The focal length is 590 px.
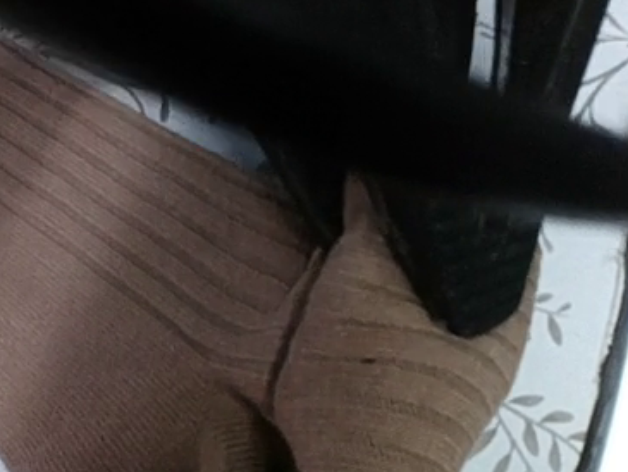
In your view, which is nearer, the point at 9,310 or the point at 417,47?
the point at 417,47

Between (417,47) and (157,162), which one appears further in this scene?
(157,162)

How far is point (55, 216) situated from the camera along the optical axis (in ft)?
0.42

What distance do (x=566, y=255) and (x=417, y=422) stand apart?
5.9cm

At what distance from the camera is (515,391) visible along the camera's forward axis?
0.354ft

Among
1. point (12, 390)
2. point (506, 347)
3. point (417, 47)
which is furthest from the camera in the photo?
point (12, 390)

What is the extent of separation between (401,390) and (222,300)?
0.05 m

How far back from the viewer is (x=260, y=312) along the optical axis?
0.11 meters

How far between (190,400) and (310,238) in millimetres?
40

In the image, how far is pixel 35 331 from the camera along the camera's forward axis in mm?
118

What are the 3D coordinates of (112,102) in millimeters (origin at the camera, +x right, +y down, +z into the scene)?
(-50, -32, 136)

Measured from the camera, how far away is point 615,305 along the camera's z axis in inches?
4.38

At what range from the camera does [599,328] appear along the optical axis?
0.11 m

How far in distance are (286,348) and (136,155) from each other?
5.7 cm

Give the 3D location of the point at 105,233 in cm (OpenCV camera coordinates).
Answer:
(-4.6, 0.0, 12.5)

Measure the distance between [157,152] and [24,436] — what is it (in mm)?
69

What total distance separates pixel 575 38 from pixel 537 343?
0.06 meters

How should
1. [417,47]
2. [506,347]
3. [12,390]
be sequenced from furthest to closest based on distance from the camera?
[12,390]
[506,347]
[417,47]

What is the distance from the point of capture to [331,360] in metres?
0.09

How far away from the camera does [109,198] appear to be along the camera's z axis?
5.03 inches

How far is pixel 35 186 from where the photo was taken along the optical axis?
0.13 meters

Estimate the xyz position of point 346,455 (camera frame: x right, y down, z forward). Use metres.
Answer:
(0.004, 0.030, 0.077)

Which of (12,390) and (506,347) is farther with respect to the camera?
(12,390)
